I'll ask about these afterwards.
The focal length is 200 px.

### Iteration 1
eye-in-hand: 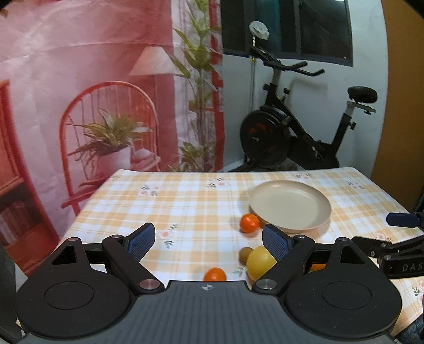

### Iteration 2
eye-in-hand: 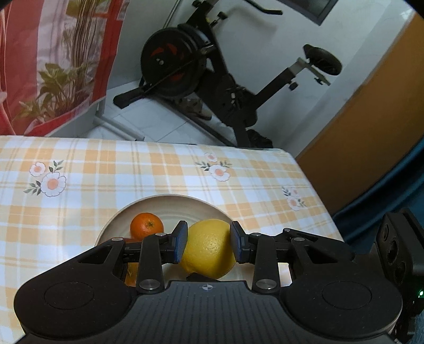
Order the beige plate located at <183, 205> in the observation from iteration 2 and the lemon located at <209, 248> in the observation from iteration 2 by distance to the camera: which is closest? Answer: the lemon
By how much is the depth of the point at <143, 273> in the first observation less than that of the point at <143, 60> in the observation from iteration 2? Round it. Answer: 100 centimetres
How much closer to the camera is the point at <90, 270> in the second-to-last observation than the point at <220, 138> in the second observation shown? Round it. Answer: 126 centimetres
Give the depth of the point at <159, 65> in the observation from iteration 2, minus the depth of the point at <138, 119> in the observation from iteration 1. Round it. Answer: 35 centimetres
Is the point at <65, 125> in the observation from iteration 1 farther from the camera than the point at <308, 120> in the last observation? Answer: no
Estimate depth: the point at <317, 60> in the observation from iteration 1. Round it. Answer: approx. 122 centimetres
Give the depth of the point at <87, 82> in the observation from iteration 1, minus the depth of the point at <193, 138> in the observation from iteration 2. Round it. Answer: -72 centimetres
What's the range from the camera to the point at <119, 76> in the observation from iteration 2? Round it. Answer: approx. 113 centimetres
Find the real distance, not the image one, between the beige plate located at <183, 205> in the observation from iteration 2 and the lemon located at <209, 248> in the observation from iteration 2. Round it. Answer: approx. 11 centimetres
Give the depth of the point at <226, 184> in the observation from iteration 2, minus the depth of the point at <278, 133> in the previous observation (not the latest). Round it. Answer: -103 centimetres
